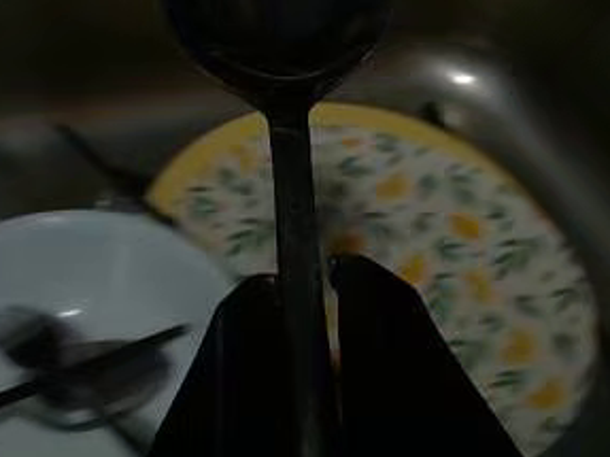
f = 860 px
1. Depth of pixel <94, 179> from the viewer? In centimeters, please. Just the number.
42.9
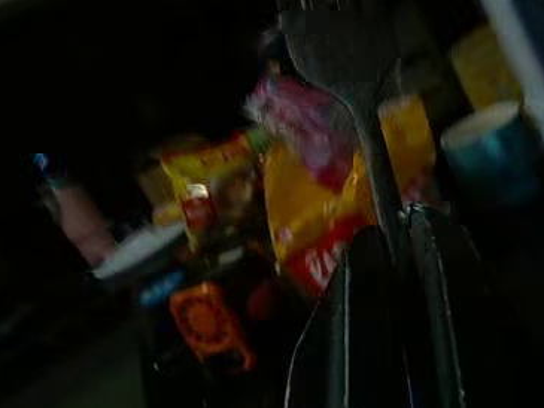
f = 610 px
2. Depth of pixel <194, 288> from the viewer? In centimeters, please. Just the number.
54.3
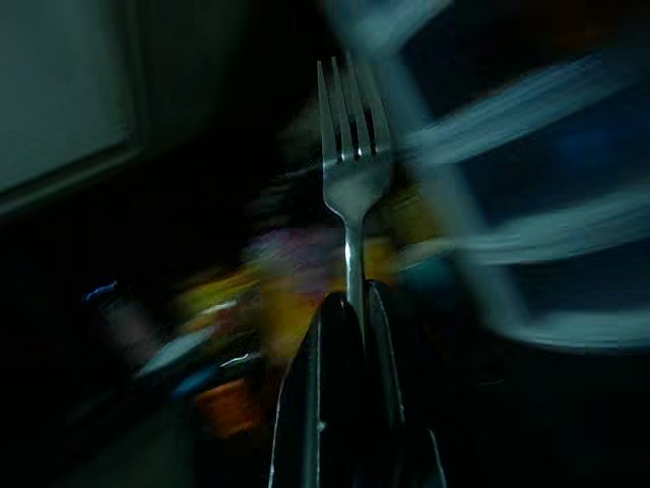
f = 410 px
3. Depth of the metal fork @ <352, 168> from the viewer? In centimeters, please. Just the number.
13.5
